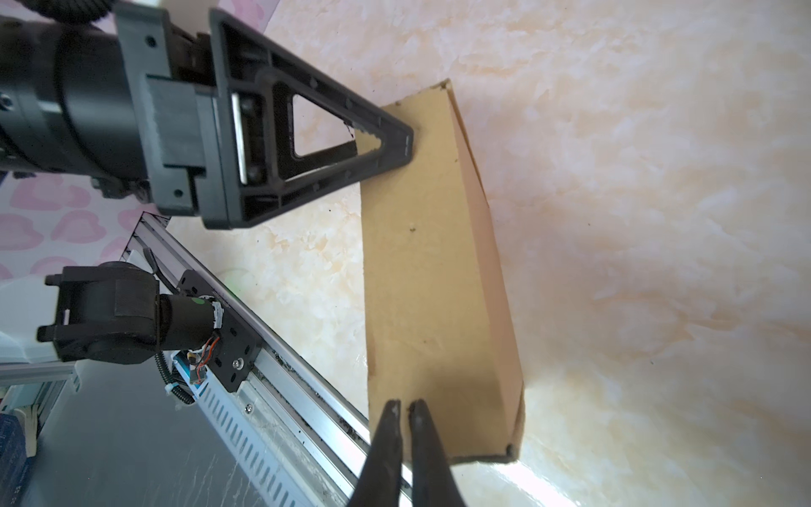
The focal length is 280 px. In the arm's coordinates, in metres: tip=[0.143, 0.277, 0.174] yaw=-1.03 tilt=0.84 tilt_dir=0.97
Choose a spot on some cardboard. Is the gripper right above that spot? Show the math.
Cardboard: at (440, 339)
Spot straight below the gripper: (485, 369)
Offset right in the image ≈ 0.009 m (measured in the arm's xy plane; from this camera angle, the point appears left of the landing spot)
Offset up in the image ≈ 0.023 m
Image right, in the arm's axes = (cos(yaw), sin(yaw)) = (cos(-1.03), sin(-1.03)) = (0.515, -0.857)
Image up, in the arm's axes = (-sin(yaw), cos(yaw)) = (0.857, 0.515)
Move = offset right × image right + offset up × image up = 0.009 × (0.515, -0.857) + 0.023 × (0.857, 0.515) = (0.024, 0.004) m
Goal = tip + move = (0.143, 0.277) + (0.024, 0.004) = (0.167, 0.281) m
Length of the move = √(0.024² + 0.004²) = 0.024 m
Lined up (within 0.02 m)? 0.024 ≥ 0.02, so no
